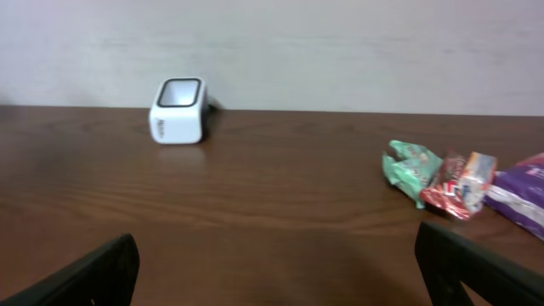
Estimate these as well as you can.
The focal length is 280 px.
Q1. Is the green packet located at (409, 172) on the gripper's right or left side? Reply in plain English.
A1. Horizontally, the green packet located at (409, 172) is offset from the gripper to the right.

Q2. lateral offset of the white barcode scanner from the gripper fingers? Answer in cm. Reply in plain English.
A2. The TCP must translate sideways to align with the white barcode scanner, by 15.4 centimeters left.

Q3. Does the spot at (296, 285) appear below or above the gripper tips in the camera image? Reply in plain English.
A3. In the camera image, the spot at (296, 285) is below the gripper tips.

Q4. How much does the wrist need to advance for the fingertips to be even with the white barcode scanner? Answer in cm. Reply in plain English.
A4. Depth-wise, along the approach, the white barcode scanner lies in front of the fingers by 37.4 centimeters.

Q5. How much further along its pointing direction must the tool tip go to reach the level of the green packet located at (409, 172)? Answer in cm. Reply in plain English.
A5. Projected onto the approach axis, the distance from the fingertips to the green packet located at (409, 172) comes to 23.2 centimeters.

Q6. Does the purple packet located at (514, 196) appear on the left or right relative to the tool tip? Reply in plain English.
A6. The side of the gripper that the purple packet located at (514, 196) is on is the right.

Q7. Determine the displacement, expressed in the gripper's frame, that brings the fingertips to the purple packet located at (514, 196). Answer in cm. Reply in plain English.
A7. The TCP reaches the purple packet located at (514, 196) after a tool-frame translation of 27.7 centimeters right, 10.4 centimeters down and 19.1 centimeters forward.

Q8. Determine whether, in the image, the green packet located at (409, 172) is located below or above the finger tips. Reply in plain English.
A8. The green packet located at (409, 172) appears above the finger tips in the image.

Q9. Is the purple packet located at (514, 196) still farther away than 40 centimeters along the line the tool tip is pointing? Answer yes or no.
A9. No

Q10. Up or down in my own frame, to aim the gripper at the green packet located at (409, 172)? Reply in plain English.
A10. For pointing at the green packet located at (409, 172), the required vertical shift in the end effector's frame is down.

